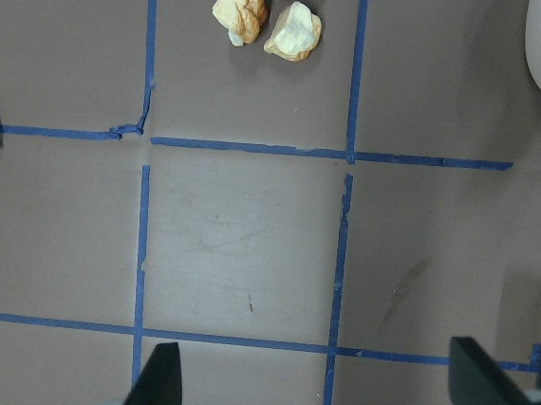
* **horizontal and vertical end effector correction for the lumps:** 2.1 inches to the left, 8.3 inches up.
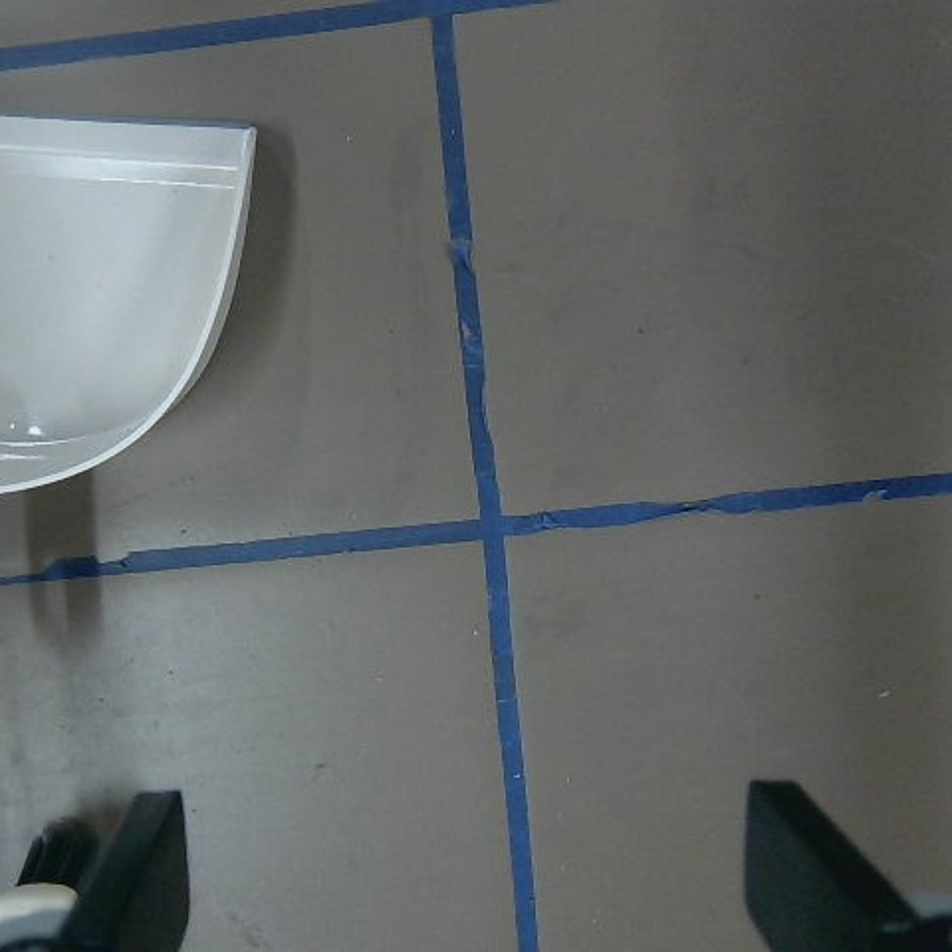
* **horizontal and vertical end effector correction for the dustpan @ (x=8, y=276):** 7.5 inches to the left, 4.7 inches up.
